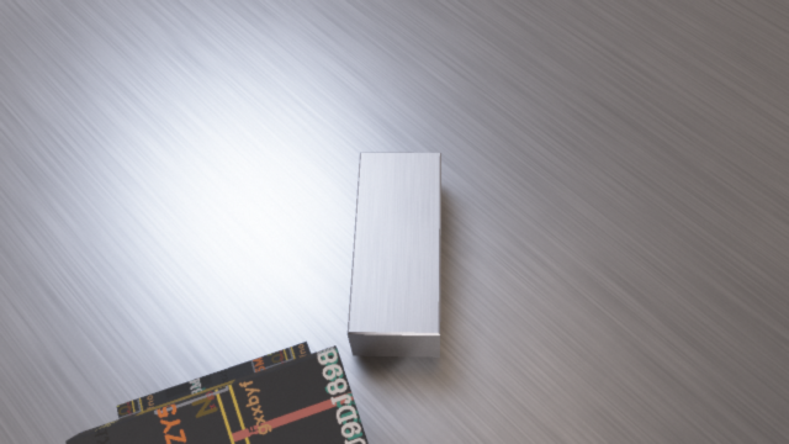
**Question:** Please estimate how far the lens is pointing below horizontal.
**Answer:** 60°

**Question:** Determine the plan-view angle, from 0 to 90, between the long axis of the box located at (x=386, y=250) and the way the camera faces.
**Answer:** 6°

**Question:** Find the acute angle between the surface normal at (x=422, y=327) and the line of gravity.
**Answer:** 3°

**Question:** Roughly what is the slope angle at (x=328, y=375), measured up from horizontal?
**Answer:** 26°

